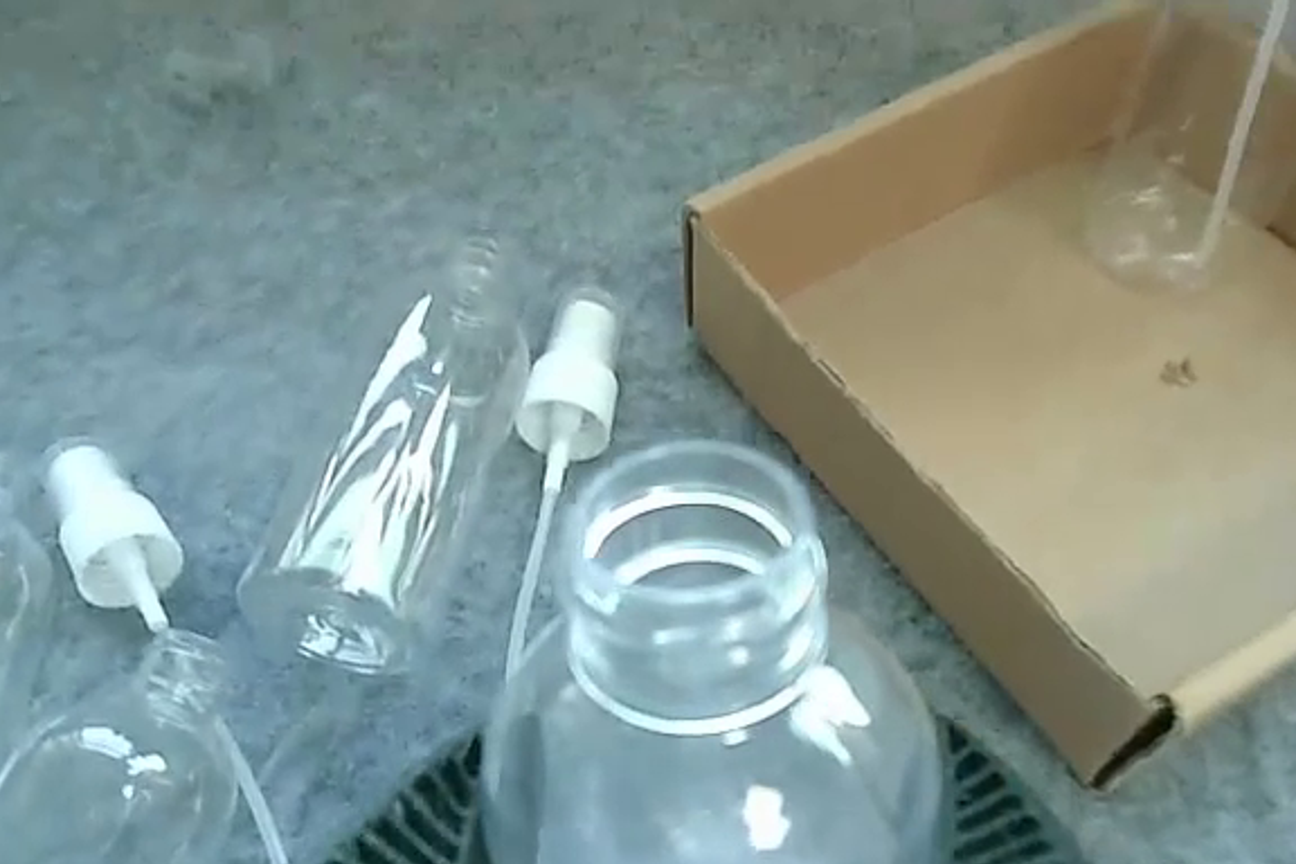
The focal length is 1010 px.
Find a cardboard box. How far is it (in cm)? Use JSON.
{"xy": [1090, 460], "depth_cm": 24.0}
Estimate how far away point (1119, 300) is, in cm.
26.5
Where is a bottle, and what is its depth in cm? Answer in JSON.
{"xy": [714, 763], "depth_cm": 9.6}
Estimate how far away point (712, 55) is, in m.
0.34
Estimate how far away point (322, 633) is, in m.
0.22
